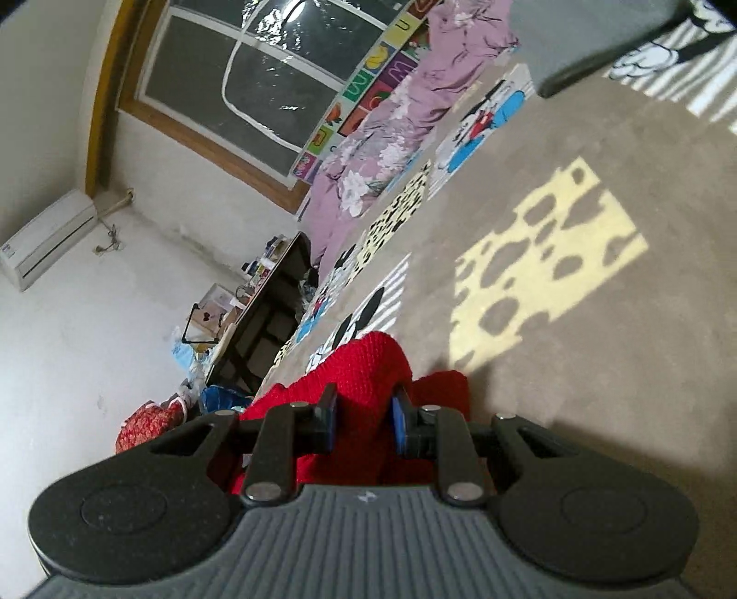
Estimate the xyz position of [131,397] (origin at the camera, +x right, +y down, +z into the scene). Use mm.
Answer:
(-1267, 468, 1511)

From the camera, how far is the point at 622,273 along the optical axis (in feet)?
0.394

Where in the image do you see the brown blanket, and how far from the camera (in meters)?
[576, 323], 0.134 meters

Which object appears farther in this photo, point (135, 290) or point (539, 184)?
point (135, 290)

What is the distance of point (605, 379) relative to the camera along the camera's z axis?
105 millimetres

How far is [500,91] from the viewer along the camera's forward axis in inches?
19.99

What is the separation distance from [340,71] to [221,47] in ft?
2.316

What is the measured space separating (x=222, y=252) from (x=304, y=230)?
0.701 meters

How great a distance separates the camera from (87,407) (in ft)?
4.384

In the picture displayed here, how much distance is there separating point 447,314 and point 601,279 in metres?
0.131

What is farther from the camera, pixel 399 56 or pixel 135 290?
pixel 135 290

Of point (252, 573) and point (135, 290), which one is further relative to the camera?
point (135, 290)

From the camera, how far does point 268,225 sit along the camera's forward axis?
2022 millimetres

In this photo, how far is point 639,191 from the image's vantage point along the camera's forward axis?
4.97 inches

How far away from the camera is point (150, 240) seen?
2.095m

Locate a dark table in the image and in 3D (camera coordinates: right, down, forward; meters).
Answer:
[267,314], at (-0.663, 0.016, 2.304)

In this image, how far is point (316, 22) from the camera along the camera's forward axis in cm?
116.4

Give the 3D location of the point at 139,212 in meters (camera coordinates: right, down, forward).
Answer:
(-1.731, -0.766, 2.152)

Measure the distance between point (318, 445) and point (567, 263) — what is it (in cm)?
15.4
